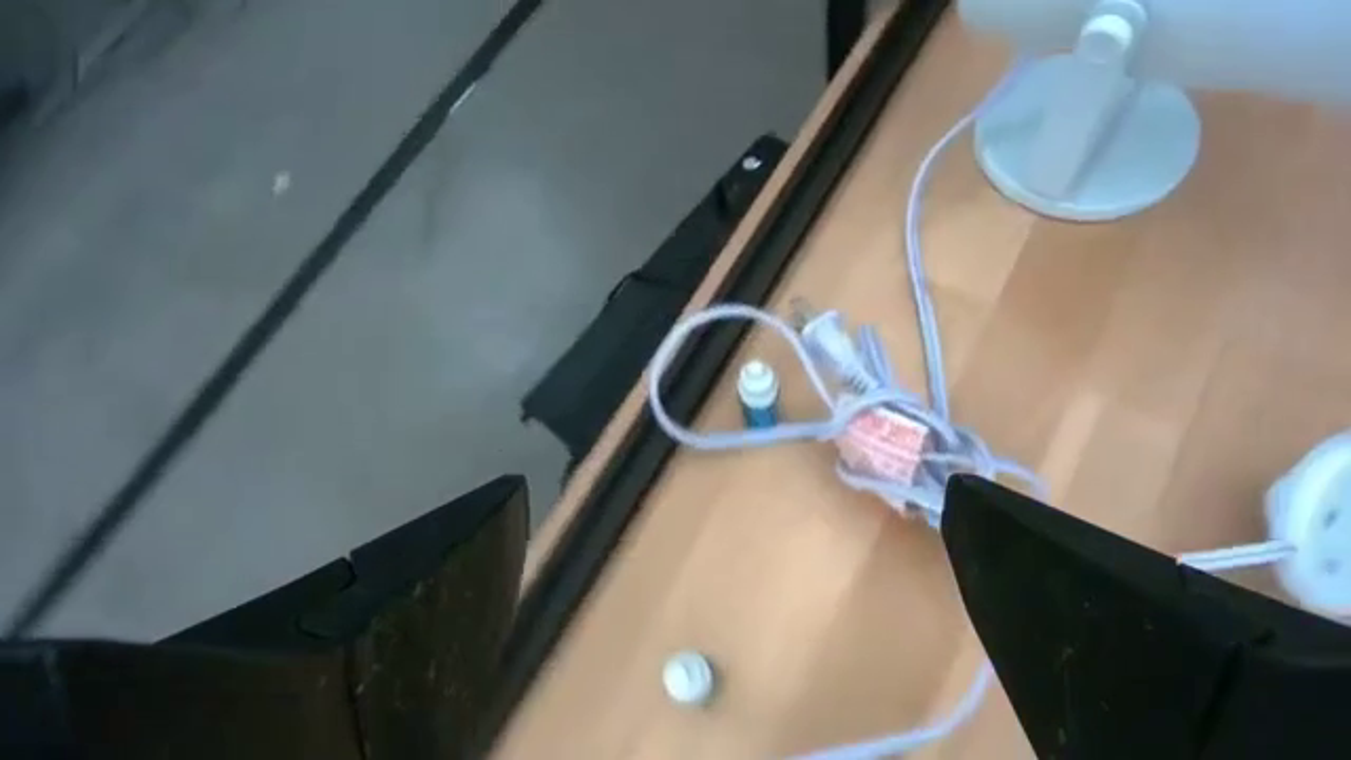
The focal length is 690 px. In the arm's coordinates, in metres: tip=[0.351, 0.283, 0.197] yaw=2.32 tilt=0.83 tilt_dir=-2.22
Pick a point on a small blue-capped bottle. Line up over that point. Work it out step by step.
Small blue-capped bottle: pixel (756, 395)
Where the gripper would land: (800, 647)
Error right in the image ~ -0.010 m
Error up in the image ~ 0.101 m
Image right, in the arm's axes = (cos(yaw), sin(yaw)) = (cos(2.32), sin(2.32)) = (-0.681, 0.732)
Image up, in the arm's axes = (-sin(yaw), cos(yaw)) = (-0.732, -0.681)
Move = error right * image right + error up * image up = -0.010 * (-0.681, 0.732) + 0.101 * (-0.732, -0.681) = (-0.067, -0.076) m
Goal = tip + move = (0.351, 0.283) + (-0.067, -0.076) = (0.284, 0.207) m
Distance to move = sqrt((-0.067)**2 + (-0.076)**2) = 0.101 m
Already lined up (within 0.02 m)? 0.101 >= 0.02, so no
